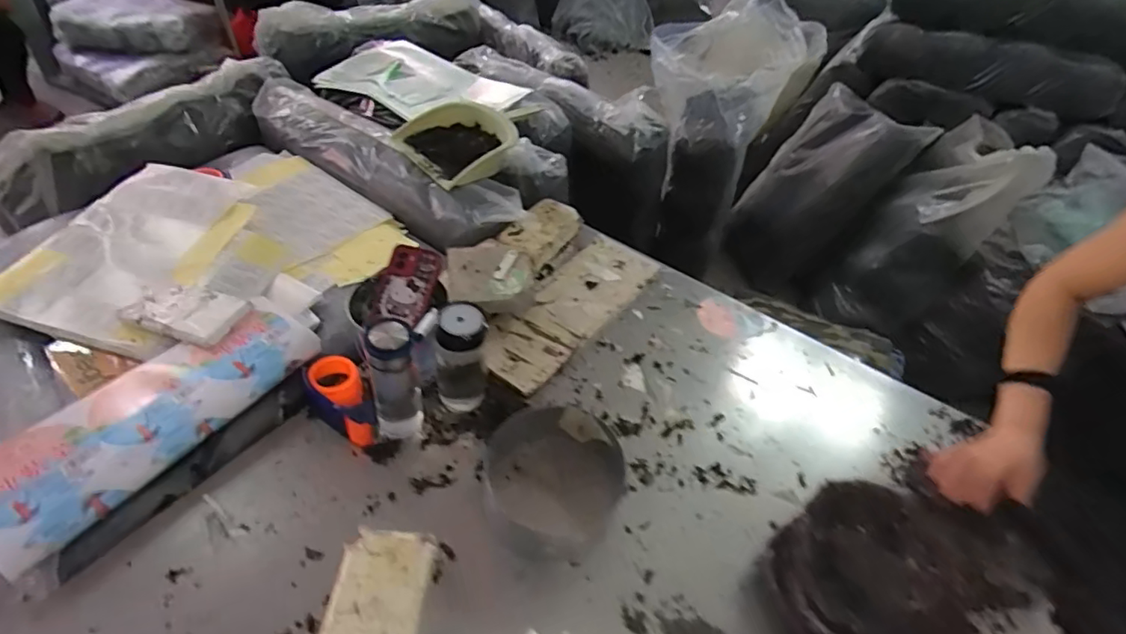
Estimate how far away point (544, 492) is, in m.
0.73
